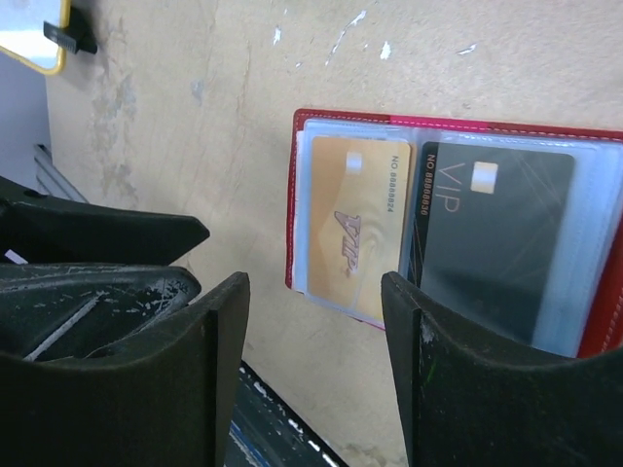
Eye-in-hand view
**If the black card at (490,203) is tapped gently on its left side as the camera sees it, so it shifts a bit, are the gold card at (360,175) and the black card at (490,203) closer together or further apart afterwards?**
Further apart

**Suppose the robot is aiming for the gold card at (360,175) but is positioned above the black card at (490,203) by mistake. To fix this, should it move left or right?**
Left

